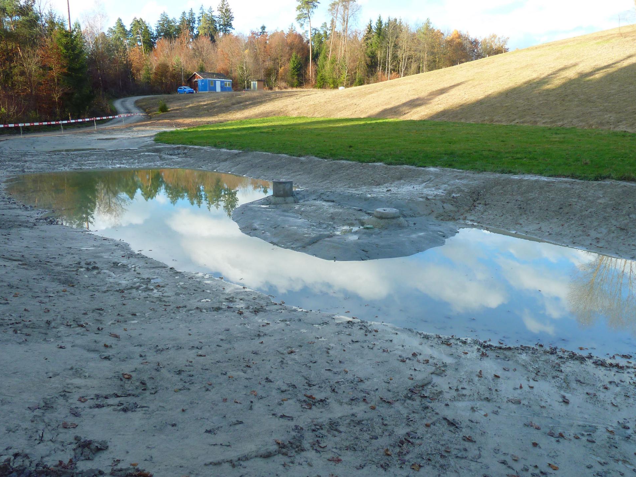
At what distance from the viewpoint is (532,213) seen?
44.9ft

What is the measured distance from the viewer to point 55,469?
3.60 meters

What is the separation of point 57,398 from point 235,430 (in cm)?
175

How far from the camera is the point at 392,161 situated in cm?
1881

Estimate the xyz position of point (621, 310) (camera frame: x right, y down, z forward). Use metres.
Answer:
(5.45, 1.30, 8.73)

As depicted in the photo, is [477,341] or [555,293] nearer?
[477,341]

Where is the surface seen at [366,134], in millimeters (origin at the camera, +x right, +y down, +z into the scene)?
(2859, -6098, 28127)

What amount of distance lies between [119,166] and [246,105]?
3423cm

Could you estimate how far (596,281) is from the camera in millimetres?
9987

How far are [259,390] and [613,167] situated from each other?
47.7ft

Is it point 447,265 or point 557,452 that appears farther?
point 447,265

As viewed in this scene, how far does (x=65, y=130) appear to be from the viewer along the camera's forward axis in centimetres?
3887

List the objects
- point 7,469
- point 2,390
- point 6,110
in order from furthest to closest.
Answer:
1. point 6,110
2. point 2,390
3. point 7,469

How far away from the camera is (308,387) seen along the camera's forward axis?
558cm

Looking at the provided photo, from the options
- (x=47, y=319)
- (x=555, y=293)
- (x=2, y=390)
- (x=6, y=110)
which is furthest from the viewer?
(x=6, y=110)

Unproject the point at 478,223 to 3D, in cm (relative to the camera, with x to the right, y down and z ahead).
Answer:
(461, -42, 1386)

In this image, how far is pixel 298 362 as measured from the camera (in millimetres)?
6176

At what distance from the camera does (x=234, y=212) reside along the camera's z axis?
15588 millimetres

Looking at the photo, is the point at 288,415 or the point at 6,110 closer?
the point at 288,415

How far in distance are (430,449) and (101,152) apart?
94.1 ft

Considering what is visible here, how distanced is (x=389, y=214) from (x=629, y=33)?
2108 inches

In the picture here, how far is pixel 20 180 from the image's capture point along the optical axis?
20676 mm

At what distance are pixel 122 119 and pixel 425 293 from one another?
46148 mm
